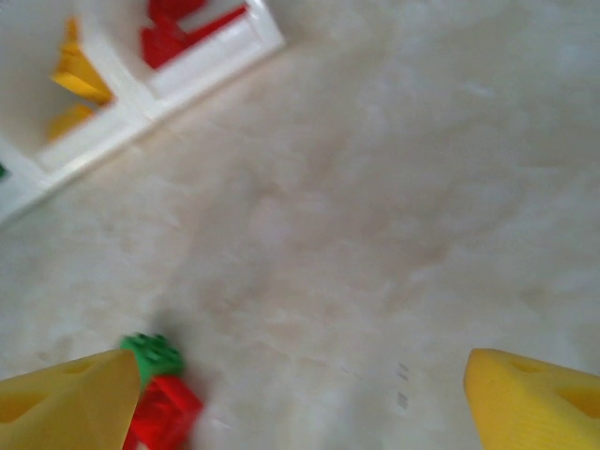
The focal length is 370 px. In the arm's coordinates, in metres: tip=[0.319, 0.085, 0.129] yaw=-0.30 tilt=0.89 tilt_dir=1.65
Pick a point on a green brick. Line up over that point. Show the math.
Green brick: at (150, 356)
Going straight down, the gripper lands at: (392, 365)
Error right in the picture ≈ -0.140 m
Error up in the picture ≈ 0.005 m
Picture right, in the arm's axes = (cos(yaw), sin(yaw)) = (cos(-0.30), sin(-0.30)) = (0.955, -0.296)
Picture up, in the arm's axes = (-sin(yaw), cos(yaw)) = (0.296, 0.955)
Move = error right × picture right + error up × picture up = -0.140 × (0.955, -0.296) + 0.005 × (0.296, 0.955) = (-0.132, 0.046) m
Goal = tip + move = (0.319, 0.085) + (-0.132, 0.046) = (0.187, 0.131) m
Length of the move = √((-0.132)² + 0.046²) = 0.140 m
Lined up before moving (within 0.02 m)? 0.140 ≥ 0.02, so no
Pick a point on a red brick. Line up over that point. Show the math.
Red brick: at (165, 412)
Going straight down, the gripper lands at: (392, 365)
Error right in the picture ≈ -0.129 m
Error up in the picture ≈ -0.026 m
Picture right, in the arm's axes = (cos(yaw), sin(yaw)) = (cos(-0.30), sin(-0.30)) = (0.955, -0.296)
Picture up, in the arm's axes = (-sin(yaw), cos(yaw)) = (0.296, 0.955)
Move = error right × picture right + error up × picture up = -0.129 × (0.955, -0.296) + (-0.026) × (0.296, 0.955) = (-0.131, 0.013) m
Goal = tip + move = (0.319, 0.085) + (-0.131, 0.013) = (0.188, 0.098) m
Length of the move = √((-0.131)² + 0.013²) = 0.132 m
Lined up before moving (within 0.02 m)? 0.132 ≥ 0.02, so no
